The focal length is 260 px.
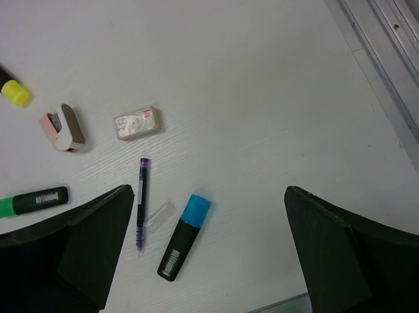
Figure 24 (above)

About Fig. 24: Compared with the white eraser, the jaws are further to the right in the image.
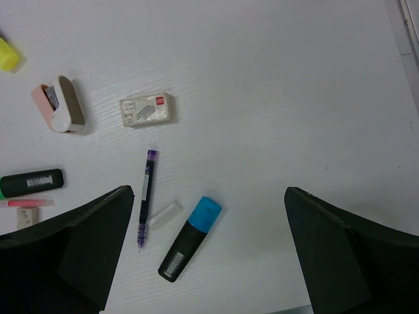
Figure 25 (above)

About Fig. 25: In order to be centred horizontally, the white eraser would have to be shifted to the right.
